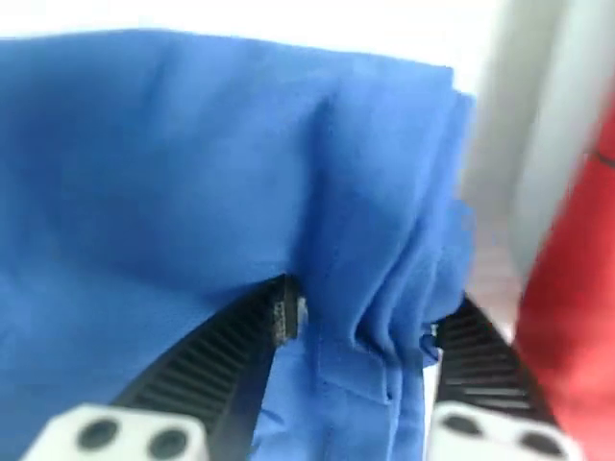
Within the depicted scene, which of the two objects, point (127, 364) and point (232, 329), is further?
point (127, 364)

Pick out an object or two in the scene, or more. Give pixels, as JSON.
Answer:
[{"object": "blue shirt", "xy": [173, 172]}]

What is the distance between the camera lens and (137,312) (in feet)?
0.423

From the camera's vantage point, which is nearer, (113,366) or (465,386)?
(465,386)

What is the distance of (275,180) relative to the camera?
11.0 centimetres

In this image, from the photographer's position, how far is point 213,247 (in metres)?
0.118

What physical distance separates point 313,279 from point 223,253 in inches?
1.02

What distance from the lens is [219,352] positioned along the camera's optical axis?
97 millimetres

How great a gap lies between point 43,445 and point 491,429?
73mm

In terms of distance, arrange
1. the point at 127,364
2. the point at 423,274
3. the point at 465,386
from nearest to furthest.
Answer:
the point at 465,386
the point at 423,274
the point at 127,364

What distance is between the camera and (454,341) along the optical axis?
10.2cm

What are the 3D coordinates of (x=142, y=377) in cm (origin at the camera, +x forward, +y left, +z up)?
(8.9, 3.6, -3.0)

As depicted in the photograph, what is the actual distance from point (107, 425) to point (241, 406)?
0.090 ft

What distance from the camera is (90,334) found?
131 mm

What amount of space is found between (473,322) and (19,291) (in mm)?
124

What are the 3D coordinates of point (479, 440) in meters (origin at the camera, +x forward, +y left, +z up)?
(0.072, -0.027, -0.035)

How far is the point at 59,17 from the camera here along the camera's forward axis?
92mm

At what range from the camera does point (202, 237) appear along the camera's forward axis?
116mm
